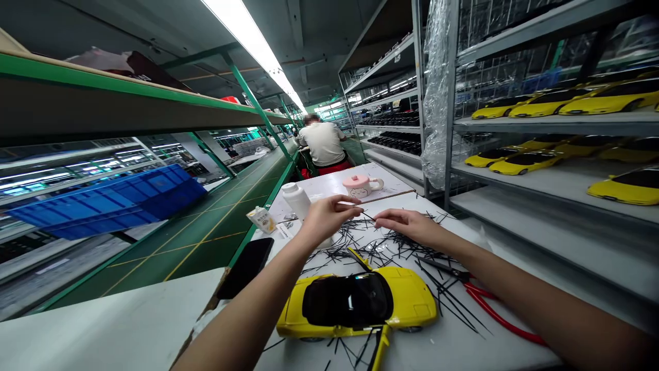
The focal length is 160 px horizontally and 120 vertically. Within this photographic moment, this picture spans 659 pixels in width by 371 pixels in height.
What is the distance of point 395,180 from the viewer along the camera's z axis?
0.69m

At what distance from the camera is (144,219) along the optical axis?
0.95 m

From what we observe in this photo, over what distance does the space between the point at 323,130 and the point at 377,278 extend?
1.60 m

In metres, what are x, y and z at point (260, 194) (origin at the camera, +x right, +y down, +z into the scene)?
(-0.479, 0.075, 1.028)

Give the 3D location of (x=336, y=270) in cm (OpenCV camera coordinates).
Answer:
(0.0, 24.2, 35.1)

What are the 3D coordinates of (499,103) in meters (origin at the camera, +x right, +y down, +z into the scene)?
(0.594, -0.396, 0.594)

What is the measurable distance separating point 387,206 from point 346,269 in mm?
277

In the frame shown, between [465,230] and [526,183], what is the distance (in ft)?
1.85

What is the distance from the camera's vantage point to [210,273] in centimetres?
42.3

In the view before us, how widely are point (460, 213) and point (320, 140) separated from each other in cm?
136.7

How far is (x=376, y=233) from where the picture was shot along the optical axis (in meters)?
0.42

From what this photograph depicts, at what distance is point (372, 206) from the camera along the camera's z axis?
55.4cm

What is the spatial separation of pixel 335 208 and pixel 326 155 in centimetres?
152.1

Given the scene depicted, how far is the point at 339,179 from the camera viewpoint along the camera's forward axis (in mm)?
887

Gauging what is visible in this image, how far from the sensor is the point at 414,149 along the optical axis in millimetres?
1396

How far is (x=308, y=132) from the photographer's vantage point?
1.62 metres

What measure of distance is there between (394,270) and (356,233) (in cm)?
16.4

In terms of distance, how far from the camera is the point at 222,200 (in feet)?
3.57
